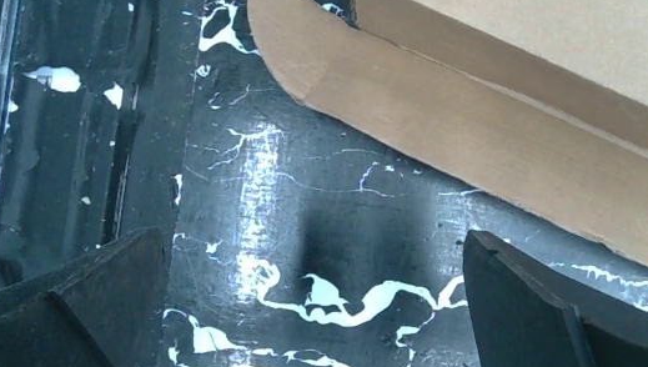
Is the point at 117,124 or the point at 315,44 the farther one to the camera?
the point at 117,124

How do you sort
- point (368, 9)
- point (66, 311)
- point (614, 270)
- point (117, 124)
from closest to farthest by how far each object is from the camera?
1. point (66, 311)
2. point (368, 9)
3. point (614, 270)
4. point (117, 124)

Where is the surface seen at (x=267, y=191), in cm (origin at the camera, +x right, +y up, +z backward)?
(-2.8, -0.4, -27.2)

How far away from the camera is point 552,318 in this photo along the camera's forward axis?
0.088 m

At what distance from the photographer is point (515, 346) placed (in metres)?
0.107

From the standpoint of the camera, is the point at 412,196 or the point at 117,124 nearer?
the point at 412,196

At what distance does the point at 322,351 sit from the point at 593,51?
0.591 feet

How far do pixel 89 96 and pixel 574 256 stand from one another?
0.259 m

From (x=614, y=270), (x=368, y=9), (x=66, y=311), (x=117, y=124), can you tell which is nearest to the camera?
(x=66, y=311)

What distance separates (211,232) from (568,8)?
18.9 centimetres

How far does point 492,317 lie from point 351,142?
0.158 m

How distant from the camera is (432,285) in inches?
10.36

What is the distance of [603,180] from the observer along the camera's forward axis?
9.33 inches

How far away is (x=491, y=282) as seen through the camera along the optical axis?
122 mm

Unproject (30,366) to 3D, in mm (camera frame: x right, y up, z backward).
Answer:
(-47, -29, -87)

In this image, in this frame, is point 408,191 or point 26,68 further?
point 26,68

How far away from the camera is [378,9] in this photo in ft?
0.752

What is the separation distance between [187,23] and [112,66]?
4.6 cm

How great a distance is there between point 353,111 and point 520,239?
10.3 cm

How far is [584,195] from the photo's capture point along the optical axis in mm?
234

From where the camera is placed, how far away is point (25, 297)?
9.5 centimetres

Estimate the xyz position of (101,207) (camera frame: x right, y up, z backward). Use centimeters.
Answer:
(-11.6, -1.3, -28.4)

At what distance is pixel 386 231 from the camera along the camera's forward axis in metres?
0.266
